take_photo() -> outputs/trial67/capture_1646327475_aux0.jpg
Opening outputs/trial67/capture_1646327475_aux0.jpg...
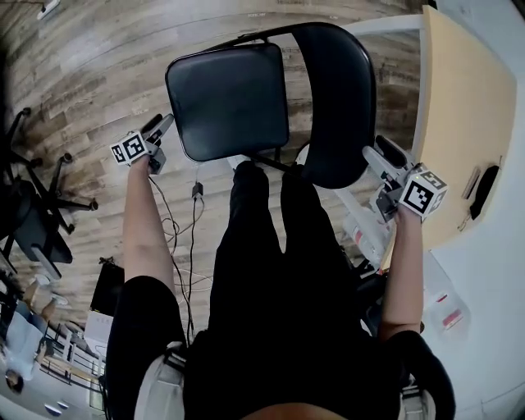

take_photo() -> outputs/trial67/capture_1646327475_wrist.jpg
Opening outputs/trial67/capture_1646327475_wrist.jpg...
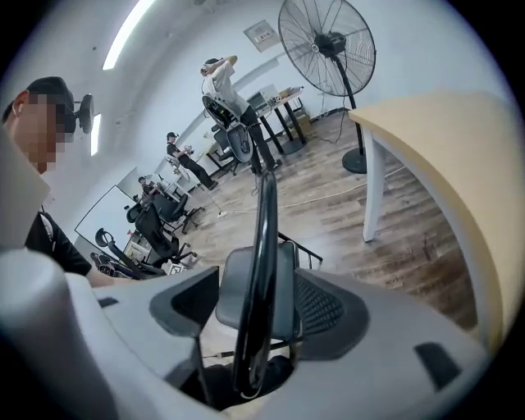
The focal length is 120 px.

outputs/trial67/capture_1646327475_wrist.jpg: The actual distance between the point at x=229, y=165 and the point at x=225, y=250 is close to 2.71 m.
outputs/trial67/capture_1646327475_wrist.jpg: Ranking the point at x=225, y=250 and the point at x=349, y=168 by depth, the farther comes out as the point at x=225, y=250.
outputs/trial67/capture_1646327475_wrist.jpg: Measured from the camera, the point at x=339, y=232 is 0.79 m away.
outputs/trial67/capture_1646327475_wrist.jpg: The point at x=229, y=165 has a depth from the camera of 3.39 m.
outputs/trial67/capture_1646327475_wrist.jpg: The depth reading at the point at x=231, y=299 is 0.48 m.
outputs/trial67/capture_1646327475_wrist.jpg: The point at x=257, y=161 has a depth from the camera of 1.83 m.
